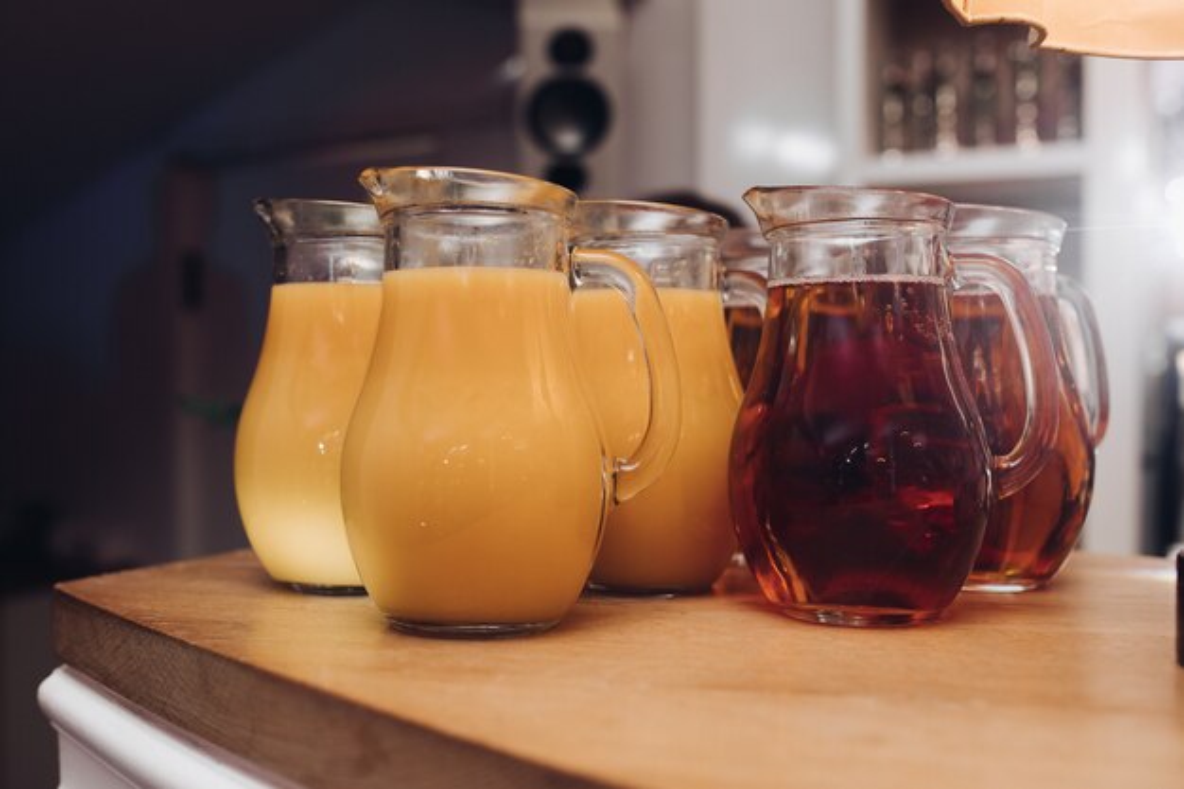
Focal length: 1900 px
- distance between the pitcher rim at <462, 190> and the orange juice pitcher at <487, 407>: 10.0 cm
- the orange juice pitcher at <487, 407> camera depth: 87.0 cm
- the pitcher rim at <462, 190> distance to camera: 86.9 cm
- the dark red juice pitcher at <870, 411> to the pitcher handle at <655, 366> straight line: 11.2 cm
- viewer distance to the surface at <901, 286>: 90.2 cm
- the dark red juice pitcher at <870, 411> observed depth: 88.4 cm
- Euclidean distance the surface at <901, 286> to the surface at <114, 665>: 41.6 cm
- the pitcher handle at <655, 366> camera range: 93.2 cm
